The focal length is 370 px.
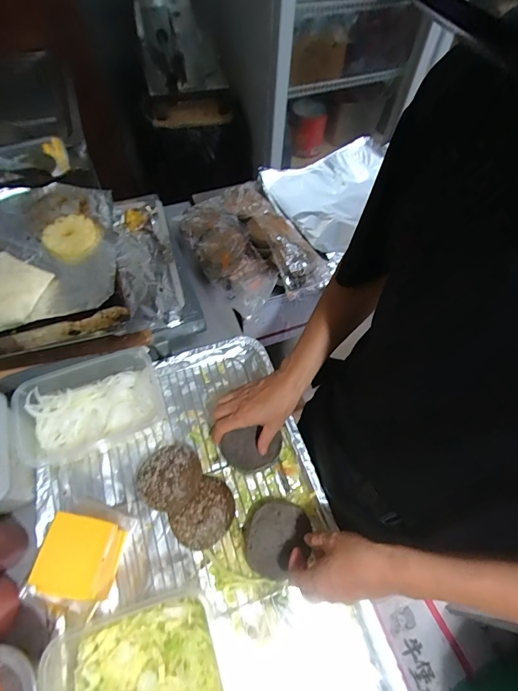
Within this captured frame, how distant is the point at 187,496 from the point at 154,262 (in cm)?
38.8

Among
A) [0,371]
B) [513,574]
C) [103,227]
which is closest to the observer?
[513,574]

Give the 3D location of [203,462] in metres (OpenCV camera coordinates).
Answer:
(-0.085, 0.180, 0.569)

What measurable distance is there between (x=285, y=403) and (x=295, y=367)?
0.05 meters

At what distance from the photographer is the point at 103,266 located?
0.57 metres

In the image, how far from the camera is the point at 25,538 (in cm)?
51.0

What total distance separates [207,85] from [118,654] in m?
1.44

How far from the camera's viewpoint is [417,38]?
3.646 feet

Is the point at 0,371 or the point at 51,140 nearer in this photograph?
the point at 0,371

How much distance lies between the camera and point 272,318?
0.77 meters

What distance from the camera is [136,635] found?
1.424 feet

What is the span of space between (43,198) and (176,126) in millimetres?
723

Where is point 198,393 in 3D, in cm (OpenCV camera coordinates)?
(-10.4, 8.3, 63.2)

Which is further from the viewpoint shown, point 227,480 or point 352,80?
point 352,80

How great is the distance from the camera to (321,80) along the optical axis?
1134mm

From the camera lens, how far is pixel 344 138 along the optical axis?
1.46 m

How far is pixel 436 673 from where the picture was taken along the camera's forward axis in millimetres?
1023

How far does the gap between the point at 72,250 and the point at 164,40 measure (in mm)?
810

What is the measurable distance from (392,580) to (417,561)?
0.108ft

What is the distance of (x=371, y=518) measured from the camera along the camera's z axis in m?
0.45

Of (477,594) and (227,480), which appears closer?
(477,594)

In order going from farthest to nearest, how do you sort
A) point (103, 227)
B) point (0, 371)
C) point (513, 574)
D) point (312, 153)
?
point (312, 153), point (103, 227), point (0, 371), point (513, 574)

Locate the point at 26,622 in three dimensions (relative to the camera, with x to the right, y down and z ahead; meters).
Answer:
(-0.297, 0.354, 0.473)
